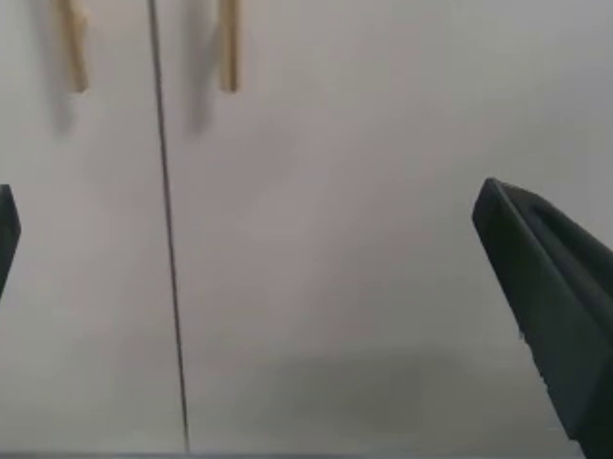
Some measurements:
the double cabinet doors at pixel [398, 223] camera range:
16.3 in.
farther from viewpoint the spot at pixel [454, 323] vs the spot at pixel [608, 87]:
The spot at pixel [454, 323].
lens-to-spot at pixel [62, 350] distance:
18.4 in.
z offset the spot at pixel [95, 304] from the spot at pixel [70, 73]:
5.6 in.
distance from camera to the spot at pixel [66, 91]:
12.2 in.
